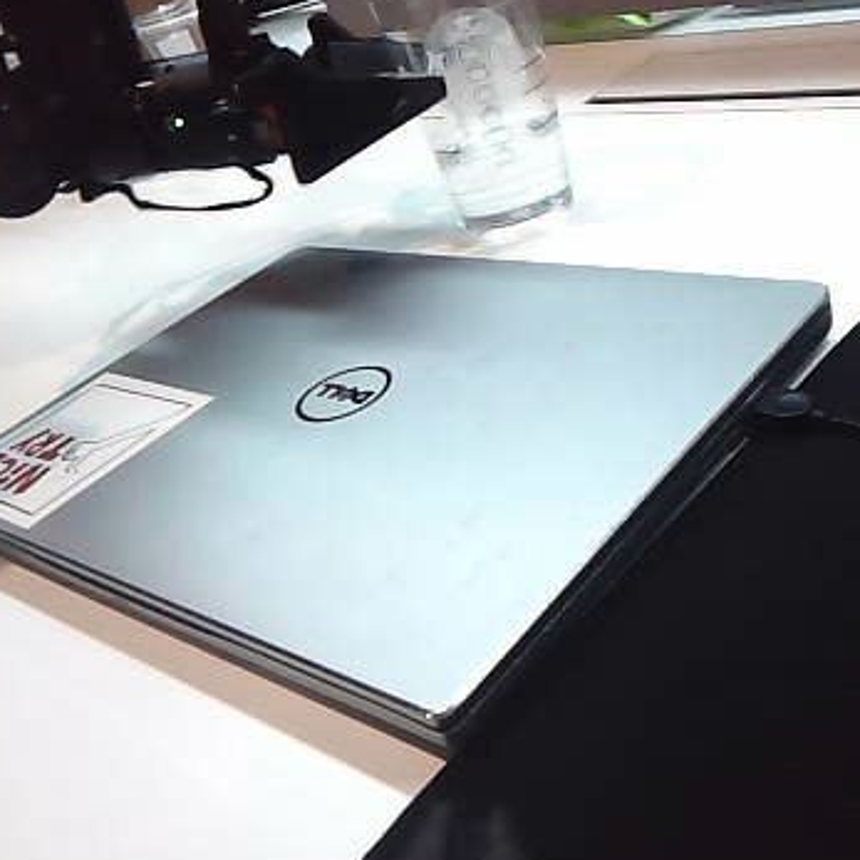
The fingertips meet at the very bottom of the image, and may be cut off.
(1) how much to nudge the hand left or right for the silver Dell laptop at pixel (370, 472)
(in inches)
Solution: 2.7 in to the left, more or less.
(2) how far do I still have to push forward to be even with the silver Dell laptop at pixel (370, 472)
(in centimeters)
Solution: 26.0 cm in the pointing direction.
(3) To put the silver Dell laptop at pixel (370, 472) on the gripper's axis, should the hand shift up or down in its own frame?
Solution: It's down.
